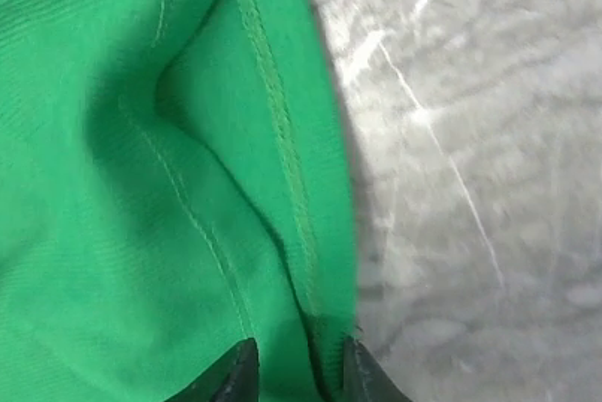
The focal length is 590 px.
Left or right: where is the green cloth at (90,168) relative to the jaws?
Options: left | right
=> left
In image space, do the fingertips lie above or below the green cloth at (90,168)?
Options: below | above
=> below
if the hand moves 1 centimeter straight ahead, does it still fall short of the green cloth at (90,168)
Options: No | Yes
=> Yes
